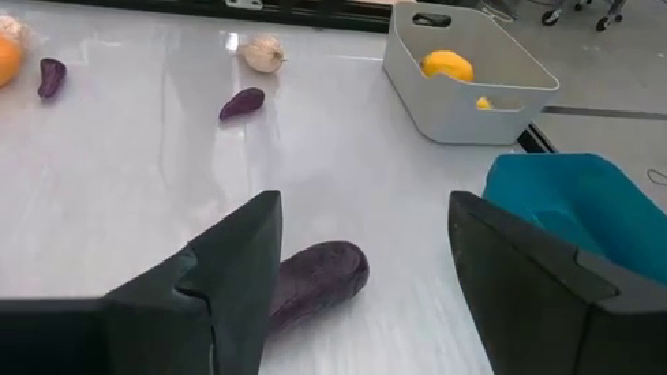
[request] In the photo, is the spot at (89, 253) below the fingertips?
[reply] Yes
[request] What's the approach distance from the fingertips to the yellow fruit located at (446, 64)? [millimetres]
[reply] Roughly 370 mm
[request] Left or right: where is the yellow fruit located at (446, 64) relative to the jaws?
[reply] Right
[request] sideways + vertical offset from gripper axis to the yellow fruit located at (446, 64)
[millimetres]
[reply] Right by 117 mm / down by 44 mm
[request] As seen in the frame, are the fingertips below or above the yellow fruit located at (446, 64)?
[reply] Below
